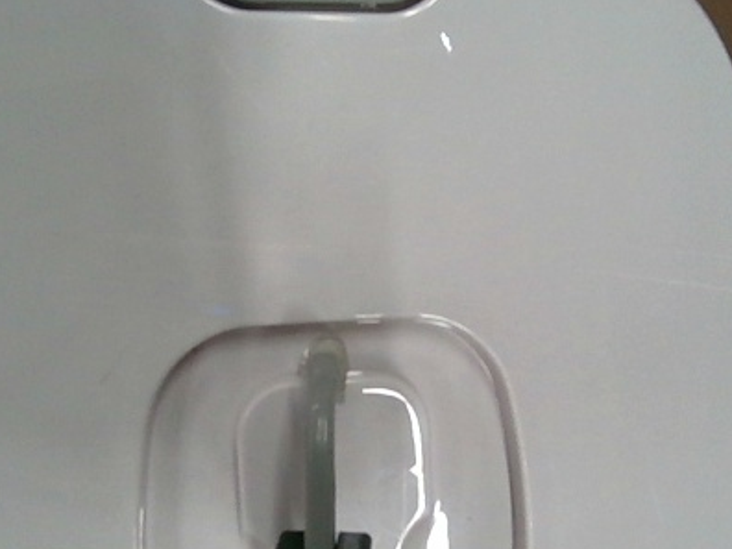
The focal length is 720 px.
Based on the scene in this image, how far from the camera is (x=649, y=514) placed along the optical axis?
0.625 feet

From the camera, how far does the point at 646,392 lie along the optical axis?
0.624 feet

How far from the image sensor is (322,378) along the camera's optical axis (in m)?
0.17

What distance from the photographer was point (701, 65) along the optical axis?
192 mm

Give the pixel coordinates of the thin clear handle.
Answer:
(328, 435)

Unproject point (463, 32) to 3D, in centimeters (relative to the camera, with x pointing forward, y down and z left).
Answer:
(18.1, -5.9, -2.4)

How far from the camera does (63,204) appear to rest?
0.17 meters

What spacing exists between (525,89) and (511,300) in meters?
0.05

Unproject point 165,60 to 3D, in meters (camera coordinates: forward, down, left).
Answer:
(0.169, -0.049, 0.046)

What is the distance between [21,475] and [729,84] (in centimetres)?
20.5

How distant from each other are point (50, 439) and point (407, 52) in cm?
12.6

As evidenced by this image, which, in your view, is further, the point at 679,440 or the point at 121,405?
the point at 679,440

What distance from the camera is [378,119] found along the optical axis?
0.18 m

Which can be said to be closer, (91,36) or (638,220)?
(91,36)

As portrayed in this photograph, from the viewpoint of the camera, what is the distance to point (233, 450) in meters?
0.17

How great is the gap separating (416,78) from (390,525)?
11.2 centimetres

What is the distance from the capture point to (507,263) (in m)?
0.18
